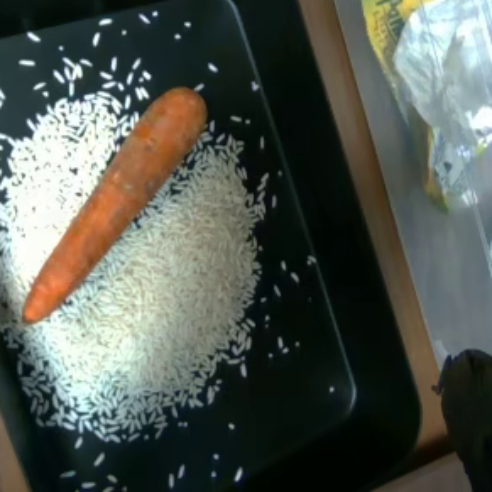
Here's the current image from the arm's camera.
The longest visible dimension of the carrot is 12.9 centimetres.
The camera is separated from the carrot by 25.1 centimetres.
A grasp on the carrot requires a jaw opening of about 2.2 centimetres.
